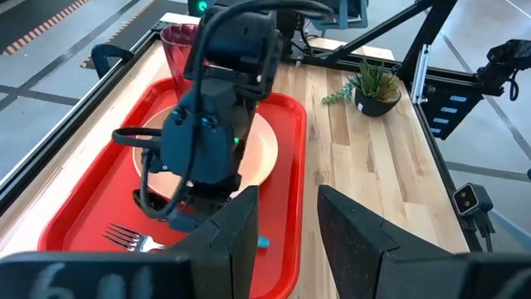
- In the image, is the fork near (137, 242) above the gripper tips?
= no
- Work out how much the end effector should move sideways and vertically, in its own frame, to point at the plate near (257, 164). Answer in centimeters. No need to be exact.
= 3 left; 14 down
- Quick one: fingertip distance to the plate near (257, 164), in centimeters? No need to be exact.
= 39
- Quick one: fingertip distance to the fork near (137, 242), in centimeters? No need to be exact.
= 35
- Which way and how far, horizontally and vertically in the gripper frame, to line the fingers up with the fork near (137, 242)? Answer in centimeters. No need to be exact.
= 20 left; 20 down
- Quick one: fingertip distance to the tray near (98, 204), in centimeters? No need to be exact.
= 42
